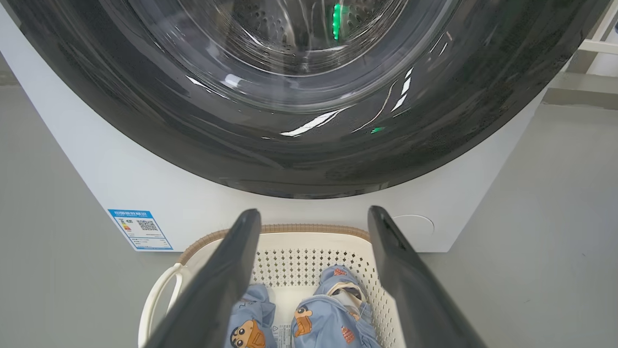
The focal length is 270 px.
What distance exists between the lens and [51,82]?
0.899 ft

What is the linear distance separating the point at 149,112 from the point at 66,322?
14.91 inches

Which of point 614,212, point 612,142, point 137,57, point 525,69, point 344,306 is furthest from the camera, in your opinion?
point 612,142

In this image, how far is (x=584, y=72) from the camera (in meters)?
1.143

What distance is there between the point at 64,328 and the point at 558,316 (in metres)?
0.773

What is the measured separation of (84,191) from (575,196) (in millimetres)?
1161

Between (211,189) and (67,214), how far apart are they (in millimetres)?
416

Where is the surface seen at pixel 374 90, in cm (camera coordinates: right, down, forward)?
(6.8, -8.6, 27.8)

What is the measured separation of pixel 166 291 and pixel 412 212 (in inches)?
14.09

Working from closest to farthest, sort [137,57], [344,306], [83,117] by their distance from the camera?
[137,57] < [83,117] < [344,306]

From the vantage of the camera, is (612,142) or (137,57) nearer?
(137,57)

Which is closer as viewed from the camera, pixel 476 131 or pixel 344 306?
pixel 476 131

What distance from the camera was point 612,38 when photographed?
3.172ft

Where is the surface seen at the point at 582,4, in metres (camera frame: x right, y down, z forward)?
(0.204, -0.127, 0.179)

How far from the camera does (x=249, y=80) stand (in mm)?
303

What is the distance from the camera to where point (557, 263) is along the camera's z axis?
1.614 feet

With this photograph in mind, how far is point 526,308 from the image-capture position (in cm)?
42.9

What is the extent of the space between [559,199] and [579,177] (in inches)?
5.86

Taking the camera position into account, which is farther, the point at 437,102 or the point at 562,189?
the point at 562,189

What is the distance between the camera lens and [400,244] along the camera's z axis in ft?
0.272

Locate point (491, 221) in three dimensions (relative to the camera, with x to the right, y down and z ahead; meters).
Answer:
(0.394, 0.103, 0.569)

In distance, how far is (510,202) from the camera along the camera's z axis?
2.006 ft

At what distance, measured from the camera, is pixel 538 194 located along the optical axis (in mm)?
633
